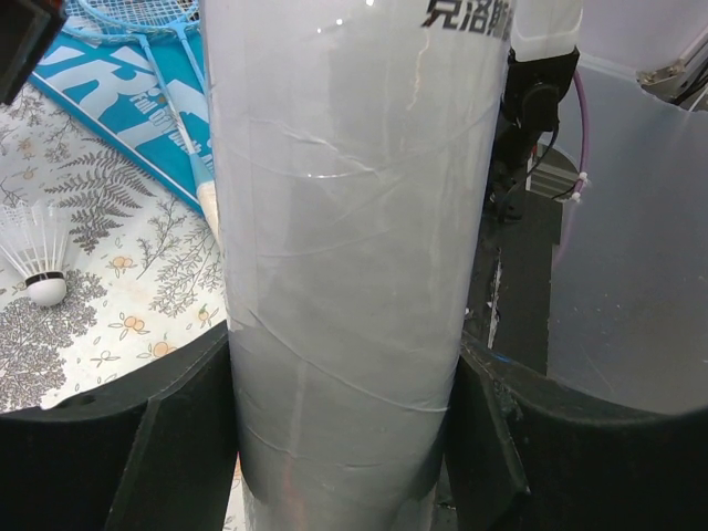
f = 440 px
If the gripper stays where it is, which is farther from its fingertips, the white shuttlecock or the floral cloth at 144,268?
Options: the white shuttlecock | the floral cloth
the white shuttlecock
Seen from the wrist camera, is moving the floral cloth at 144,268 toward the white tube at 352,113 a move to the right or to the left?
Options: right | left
right
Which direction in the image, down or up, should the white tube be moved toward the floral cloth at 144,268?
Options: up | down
down
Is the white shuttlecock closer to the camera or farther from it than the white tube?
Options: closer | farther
farther
